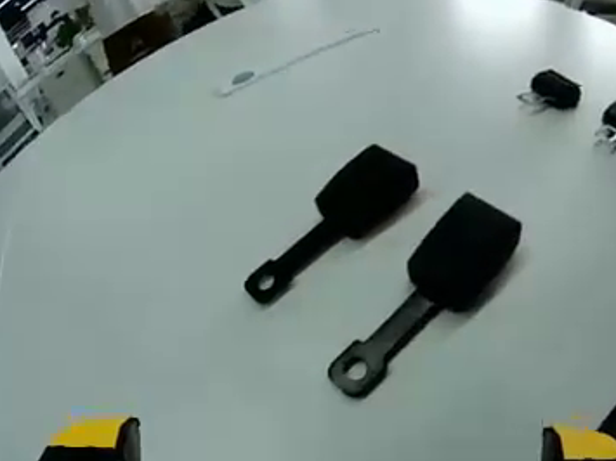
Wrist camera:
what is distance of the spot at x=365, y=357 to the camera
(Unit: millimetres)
About 221 mm from the camera.
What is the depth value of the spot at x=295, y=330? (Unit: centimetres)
Roughly 25.2 cm.
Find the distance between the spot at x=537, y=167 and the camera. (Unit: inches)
That's 11.4 in.
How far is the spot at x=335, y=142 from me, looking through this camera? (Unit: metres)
Around 0.379 m.
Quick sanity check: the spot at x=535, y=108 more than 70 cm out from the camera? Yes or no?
no
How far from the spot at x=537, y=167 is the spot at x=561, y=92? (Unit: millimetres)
The distance is about 122 mm.
